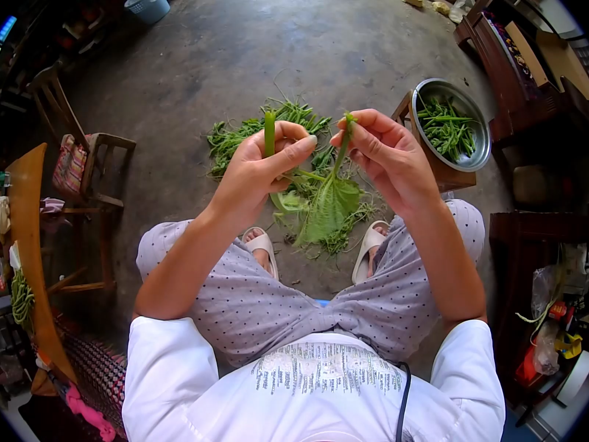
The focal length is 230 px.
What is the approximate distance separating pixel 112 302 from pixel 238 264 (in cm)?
100.6

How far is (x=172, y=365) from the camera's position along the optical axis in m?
0.196

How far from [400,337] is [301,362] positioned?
21.5cm

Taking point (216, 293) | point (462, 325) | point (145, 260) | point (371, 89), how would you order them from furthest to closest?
point (371, 89) → point (216, 293) → point (145, 260) → point (462, 325)

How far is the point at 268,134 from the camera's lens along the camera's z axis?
0.198 metres

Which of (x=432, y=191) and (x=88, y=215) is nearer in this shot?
(x=432, y=191)

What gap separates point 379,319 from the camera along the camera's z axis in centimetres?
38.6

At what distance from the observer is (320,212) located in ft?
0.657

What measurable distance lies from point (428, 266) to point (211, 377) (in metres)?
0.310

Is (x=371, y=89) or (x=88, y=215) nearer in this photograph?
(x=371, y=89)

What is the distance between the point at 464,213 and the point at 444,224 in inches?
5.24

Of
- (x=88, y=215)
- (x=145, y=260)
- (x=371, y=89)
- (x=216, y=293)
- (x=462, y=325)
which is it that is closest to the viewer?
(x=462, y=325)

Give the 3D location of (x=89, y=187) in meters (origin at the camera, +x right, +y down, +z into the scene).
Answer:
(-0.828, -0.137, 0.626)

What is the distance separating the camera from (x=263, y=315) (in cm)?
41.0

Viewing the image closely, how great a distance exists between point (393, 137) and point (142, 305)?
1.199 ft

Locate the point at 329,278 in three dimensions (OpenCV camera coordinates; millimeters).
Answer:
(130, 211, 809)

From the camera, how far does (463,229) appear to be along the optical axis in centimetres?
27.4

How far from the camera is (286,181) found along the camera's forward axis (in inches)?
9.50

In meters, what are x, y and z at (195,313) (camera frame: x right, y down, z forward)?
(-0.166, 0.154, 0.331)

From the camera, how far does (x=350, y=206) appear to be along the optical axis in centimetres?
21.1

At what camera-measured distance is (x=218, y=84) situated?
32.29 inches

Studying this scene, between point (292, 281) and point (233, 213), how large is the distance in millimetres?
653
